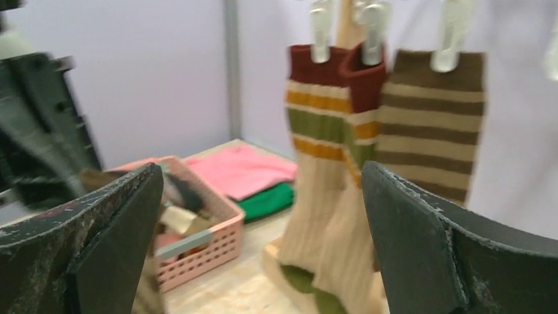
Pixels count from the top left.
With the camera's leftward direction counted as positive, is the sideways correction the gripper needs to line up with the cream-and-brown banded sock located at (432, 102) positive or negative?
negative
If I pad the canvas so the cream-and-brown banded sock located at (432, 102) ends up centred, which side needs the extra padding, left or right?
right
